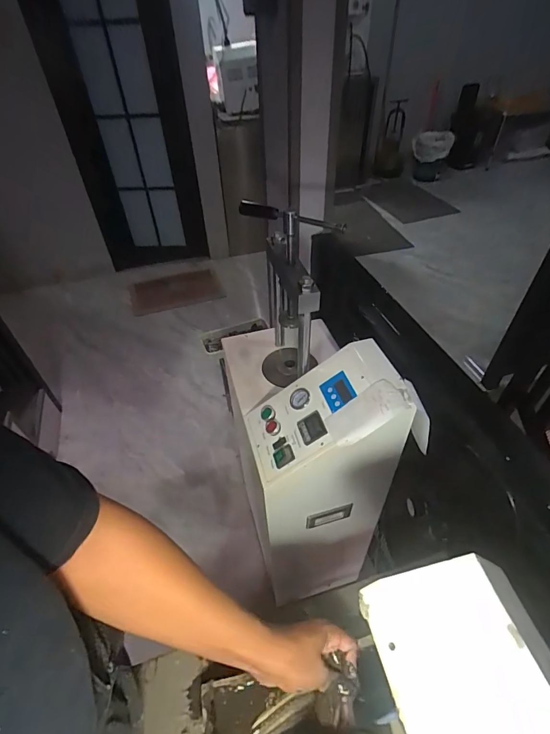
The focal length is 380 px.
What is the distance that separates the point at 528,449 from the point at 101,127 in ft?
7.871

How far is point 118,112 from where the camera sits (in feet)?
6.455

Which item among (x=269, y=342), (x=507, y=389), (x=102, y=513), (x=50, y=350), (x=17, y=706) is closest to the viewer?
(x=17, y=706)

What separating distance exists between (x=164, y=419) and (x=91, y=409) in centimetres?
32.8

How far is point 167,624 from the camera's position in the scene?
0.392m

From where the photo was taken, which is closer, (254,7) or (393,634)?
(393,634)

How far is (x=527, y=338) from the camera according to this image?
65.57 inches

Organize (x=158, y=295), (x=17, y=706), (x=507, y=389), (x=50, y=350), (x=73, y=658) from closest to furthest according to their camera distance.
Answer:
(x=17, y=706)
(x=73, y=658)
(x=507, y=389)
(x=50, y=350)
(x=158, y=295)

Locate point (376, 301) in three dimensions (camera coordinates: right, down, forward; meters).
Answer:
(0.224, -0.143, 0.841)

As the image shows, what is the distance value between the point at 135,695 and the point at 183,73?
8.451 ft

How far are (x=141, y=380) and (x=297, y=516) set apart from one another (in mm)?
1275

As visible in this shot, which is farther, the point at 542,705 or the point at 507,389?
the point at 507,389

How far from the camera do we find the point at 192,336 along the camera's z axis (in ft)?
6.842

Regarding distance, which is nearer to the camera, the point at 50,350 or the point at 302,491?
the point at 302,491

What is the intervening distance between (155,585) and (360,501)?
554 millimetres

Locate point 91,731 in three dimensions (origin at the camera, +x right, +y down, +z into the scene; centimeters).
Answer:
(-14.1, 27.9, 29.4)

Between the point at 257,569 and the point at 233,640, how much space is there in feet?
3.200

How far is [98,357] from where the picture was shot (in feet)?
6.486

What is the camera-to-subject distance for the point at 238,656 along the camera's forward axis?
419mm

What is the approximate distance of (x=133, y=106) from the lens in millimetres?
1999

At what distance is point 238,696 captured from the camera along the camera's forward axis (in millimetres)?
520

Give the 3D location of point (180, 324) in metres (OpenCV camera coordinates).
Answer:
(-0.526, -0.238, 2.123)

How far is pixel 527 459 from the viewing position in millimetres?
571
